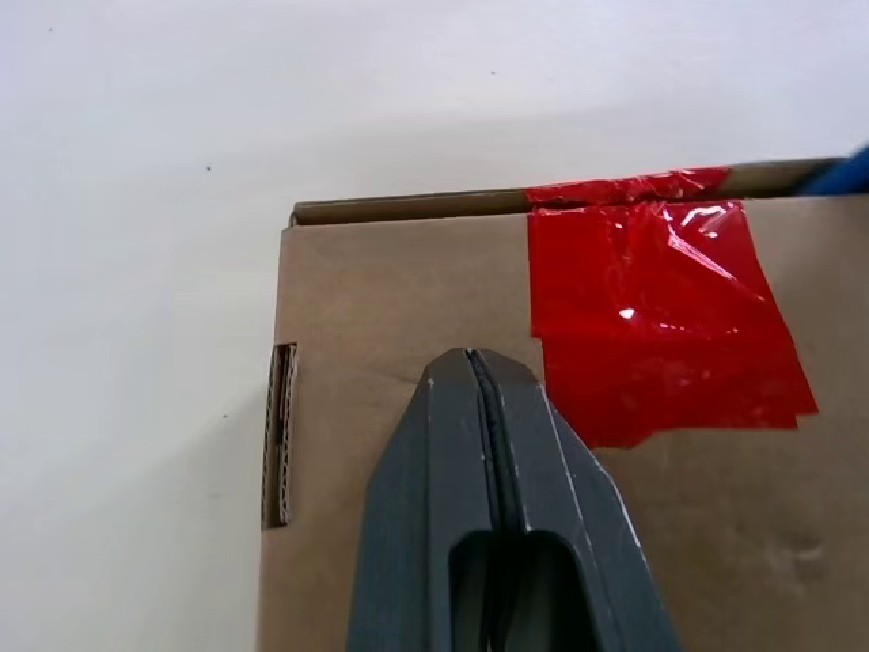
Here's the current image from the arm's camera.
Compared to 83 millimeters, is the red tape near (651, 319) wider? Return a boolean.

false

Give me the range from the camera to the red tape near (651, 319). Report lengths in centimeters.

10.1 centimeters

